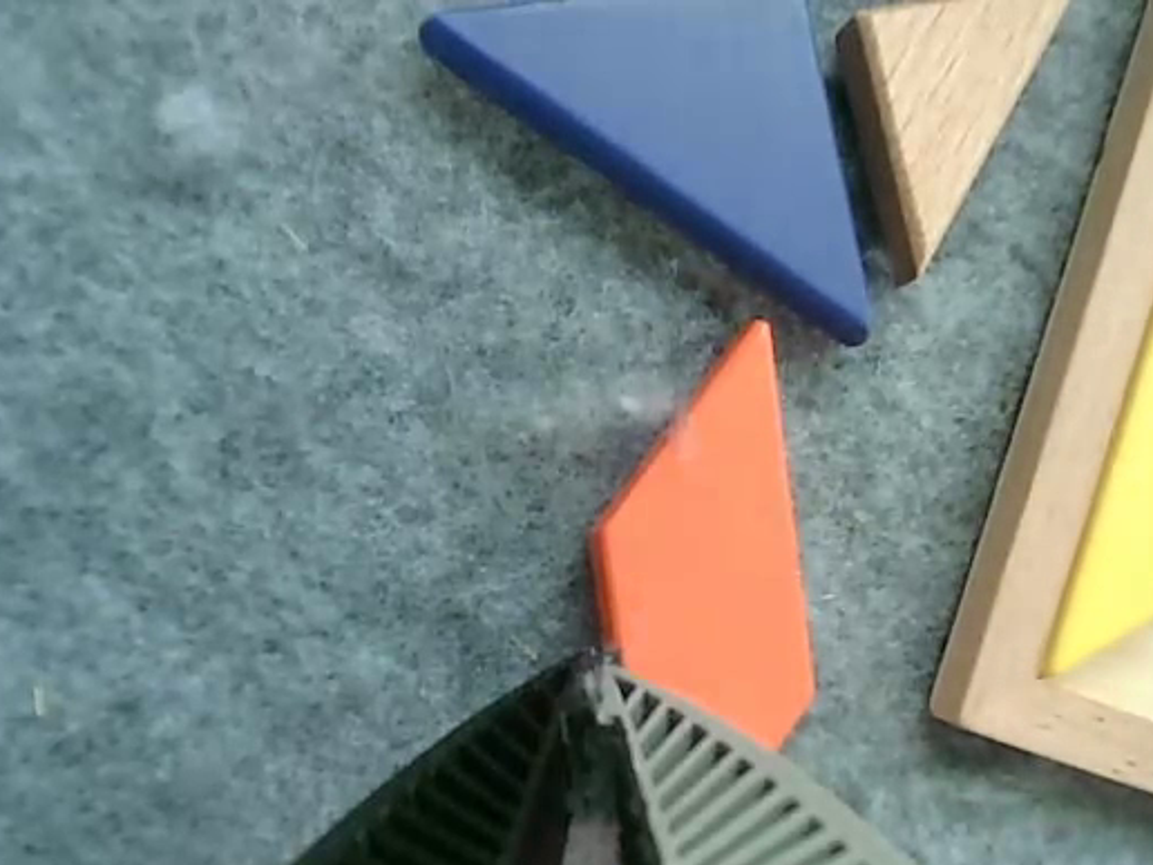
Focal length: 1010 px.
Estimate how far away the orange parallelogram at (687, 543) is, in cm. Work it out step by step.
Actual size ≈ 2.6 cm
Edge pixels: (591, 555), (797, 530)
Apparent size = √((797 - 591)² + (555 - 530)²) = 208 px
Distance from the camera = focal length · actual size / apparent size = 1010 · 2.6 / 208 = 12.6 cm
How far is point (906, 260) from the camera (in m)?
0.128
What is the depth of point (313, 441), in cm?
11.9
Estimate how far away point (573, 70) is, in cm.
11.6
